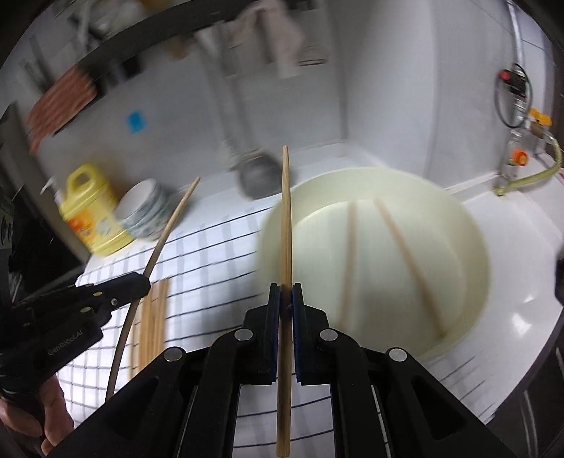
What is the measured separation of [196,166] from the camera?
0.459 meters

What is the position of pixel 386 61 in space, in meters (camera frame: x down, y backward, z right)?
(-0.274, -0.254, 0.166)

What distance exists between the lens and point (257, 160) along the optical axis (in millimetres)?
406

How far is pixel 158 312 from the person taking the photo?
294mm

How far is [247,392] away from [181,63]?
533 millimetres

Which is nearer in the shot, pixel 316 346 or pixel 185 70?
pixel 316 346

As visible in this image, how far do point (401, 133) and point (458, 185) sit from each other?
0.157 meters

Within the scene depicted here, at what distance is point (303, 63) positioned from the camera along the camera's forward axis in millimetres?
327

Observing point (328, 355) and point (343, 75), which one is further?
point (343, 75)

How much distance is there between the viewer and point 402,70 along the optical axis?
0.769 ft

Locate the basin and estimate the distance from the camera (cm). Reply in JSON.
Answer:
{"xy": [475, 254], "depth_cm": 20.2}

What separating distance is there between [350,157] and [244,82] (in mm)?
295

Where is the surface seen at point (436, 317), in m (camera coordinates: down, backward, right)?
(0.099, -0.194, 0.177)

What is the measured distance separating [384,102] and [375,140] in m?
0.091

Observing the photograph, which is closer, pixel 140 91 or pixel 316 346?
pixel 316 346

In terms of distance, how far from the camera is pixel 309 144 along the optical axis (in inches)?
19.59

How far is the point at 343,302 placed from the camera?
24.0 cm

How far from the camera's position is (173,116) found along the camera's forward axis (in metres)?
0.371

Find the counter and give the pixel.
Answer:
(529, 319)
